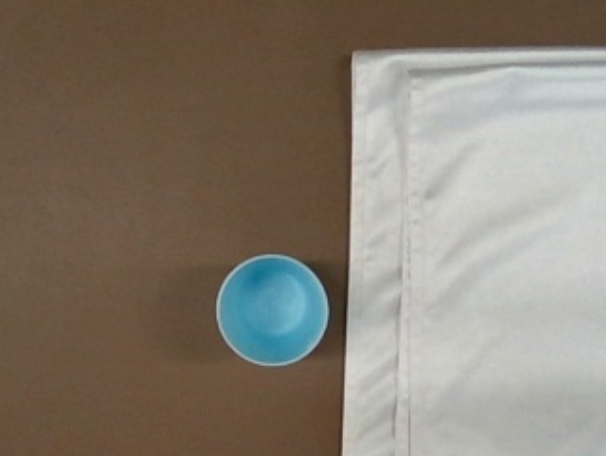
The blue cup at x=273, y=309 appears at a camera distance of 0.58 metres.
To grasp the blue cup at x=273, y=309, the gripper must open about 0.08 metres.
